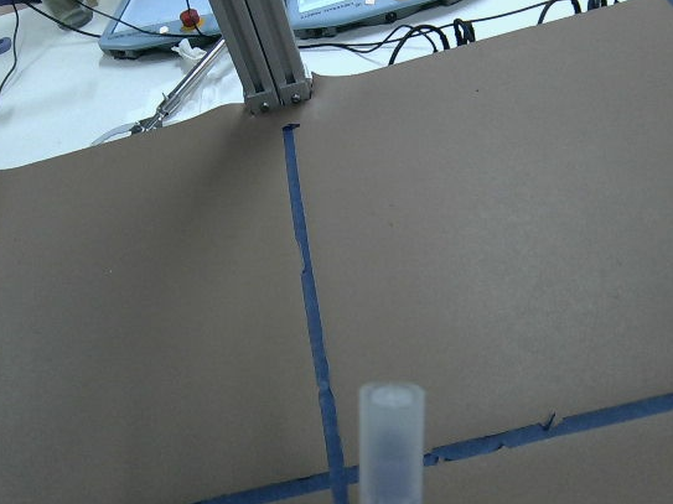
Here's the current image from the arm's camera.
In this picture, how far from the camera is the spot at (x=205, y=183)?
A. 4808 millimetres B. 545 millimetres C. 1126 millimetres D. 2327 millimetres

B.

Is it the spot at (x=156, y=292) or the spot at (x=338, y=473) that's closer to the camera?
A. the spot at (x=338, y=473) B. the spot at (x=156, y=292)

A.

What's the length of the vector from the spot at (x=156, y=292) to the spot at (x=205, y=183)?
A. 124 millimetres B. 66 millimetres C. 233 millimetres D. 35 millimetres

A.

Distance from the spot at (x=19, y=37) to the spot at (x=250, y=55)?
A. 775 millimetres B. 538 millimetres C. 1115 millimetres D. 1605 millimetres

A.

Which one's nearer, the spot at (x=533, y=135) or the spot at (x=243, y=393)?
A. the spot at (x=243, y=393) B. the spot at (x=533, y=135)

A.

